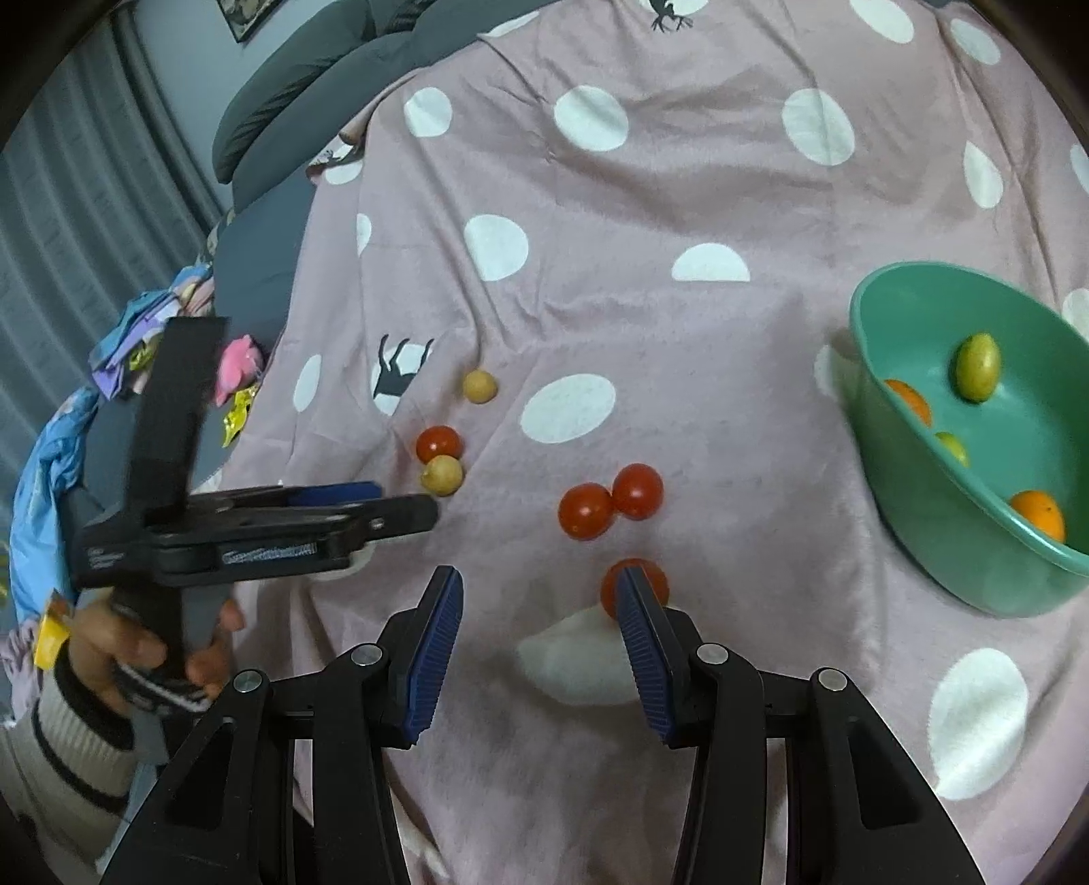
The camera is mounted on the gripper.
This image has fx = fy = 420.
**Question:** Is the red tomato @ (584, 511)'s pixel column index in the image lower than the pink toy's?
**Answer:** No.

**Question:** Measured horizontally, which is nearer the left border of the photo: the pink toy or the red tomato @ (584, 511)?
**Answer:** The pink toy.

**Question:** If both were the same real size, which would look bigger in the photo: the red tomato @ (584, 511) or the pink toy?
**Answer:** The red tomato.

**Question:** Sweeping a ruler's edge top-to-bottom across the picture, which object does it meet first, the red tomato @ (584, 511) or the pink toy?
**Answer:** The pink toy.

